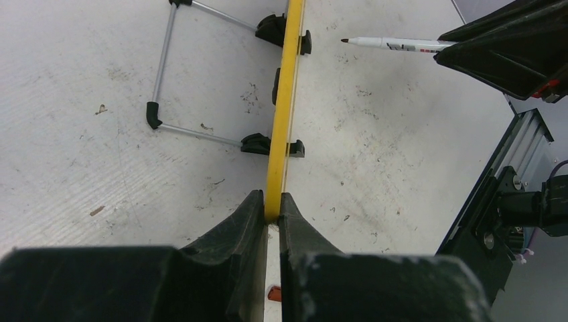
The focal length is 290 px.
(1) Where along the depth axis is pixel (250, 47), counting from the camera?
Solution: It's about 35.0cm away.
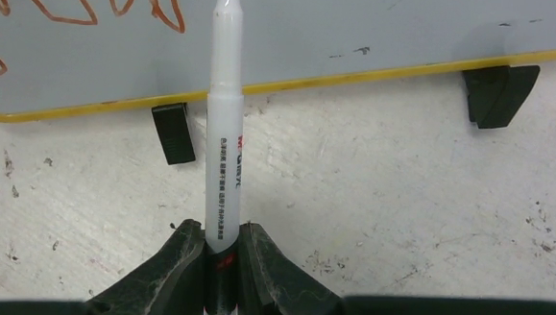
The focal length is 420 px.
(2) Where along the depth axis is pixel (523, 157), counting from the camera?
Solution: It's about 20.9cm away.
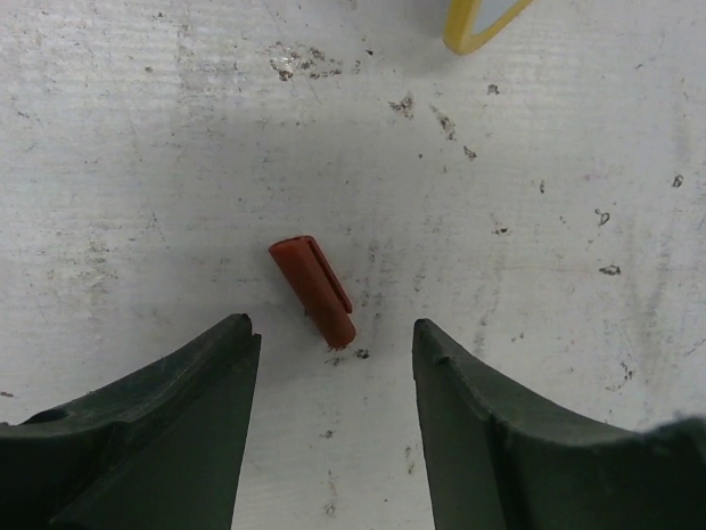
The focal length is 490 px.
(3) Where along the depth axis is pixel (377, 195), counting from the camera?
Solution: It's about 16.7cm away.
